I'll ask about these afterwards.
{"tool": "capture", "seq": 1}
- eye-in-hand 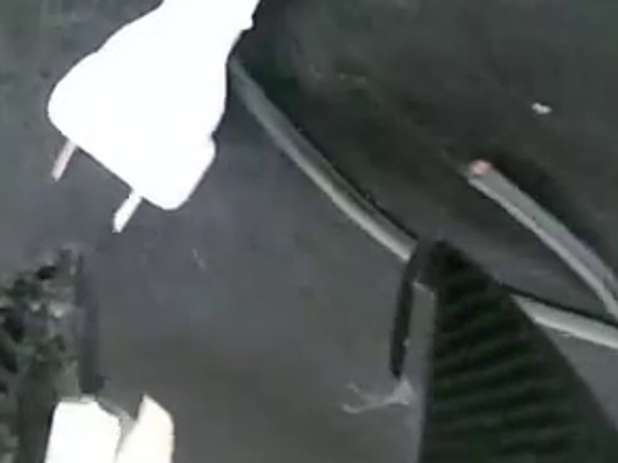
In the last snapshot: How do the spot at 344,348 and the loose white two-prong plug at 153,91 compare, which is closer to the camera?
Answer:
the loose white two-prong plug at 153,91
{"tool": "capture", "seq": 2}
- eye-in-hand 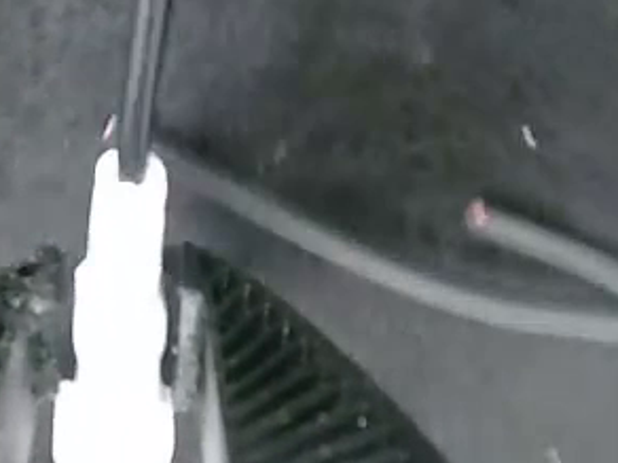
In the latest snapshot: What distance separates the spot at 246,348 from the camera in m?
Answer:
0.112 m
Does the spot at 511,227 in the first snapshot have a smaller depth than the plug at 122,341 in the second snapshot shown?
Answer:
no
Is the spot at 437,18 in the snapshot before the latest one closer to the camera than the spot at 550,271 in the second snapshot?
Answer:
yes
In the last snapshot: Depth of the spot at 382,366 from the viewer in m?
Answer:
0.168 m
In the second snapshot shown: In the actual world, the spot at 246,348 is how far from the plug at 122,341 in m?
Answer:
0.018 m
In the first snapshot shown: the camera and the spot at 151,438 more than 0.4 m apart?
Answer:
no
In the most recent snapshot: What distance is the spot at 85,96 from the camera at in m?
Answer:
0.124 m
